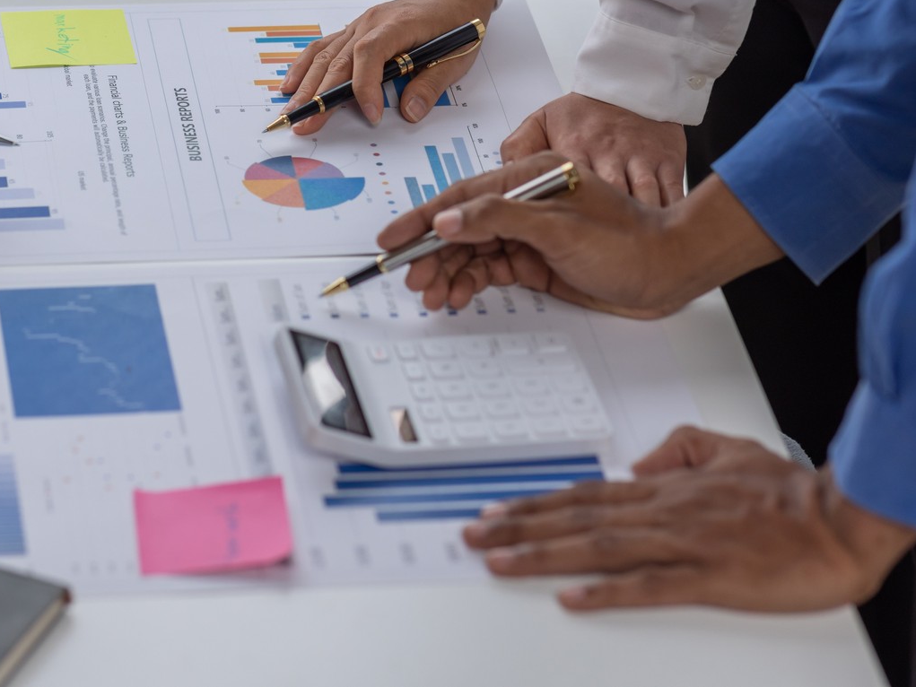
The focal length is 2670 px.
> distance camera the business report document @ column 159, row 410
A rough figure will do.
4ft or so.
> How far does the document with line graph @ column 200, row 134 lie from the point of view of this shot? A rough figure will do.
Roughly 5ft from the viewpoint.
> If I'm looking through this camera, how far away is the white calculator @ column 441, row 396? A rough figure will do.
I'd say 4ft.
